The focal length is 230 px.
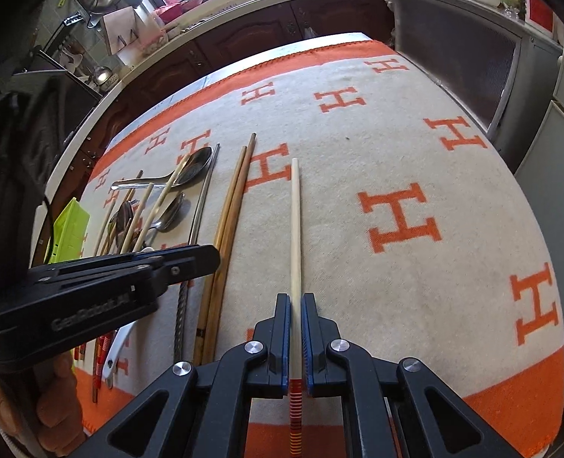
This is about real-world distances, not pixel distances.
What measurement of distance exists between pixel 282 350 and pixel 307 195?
0.369ft

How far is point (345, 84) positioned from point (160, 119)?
333mm

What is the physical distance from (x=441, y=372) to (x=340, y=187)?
137 millimetres

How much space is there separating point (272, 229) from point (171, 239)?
0.330 feet

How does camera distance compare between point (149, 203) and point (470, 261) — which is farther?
point (149, 203)

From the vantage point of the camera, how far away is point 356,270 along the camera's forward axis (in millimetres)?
129

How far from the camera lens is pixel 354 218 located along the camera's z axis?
14.5cm

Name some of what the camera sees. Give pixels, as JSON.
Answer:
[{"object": "lime green tray", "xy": [69, 223]}]

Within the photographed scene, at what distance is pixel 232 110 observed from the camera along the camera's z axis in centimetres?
26.5

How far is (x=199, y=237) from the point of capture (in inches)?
7.17

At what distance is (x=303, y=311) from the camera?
4.39 inches

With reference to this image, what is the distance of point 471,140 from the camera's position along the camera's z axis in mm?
139

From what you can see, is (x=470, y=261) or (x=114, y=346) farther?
(x=114, y=346)

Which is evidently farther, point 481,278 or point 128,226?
point 128,226

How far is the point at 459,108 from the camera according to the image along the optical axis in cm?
15.9

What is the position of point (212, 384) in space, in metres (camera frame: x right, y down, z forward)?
(-0.023, 0.048, 0.058)

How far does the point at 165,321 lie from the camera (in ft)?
0.519

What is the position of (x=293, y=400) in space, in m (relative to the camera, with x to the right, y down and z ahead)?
(0.005, 0.084, 0.091)
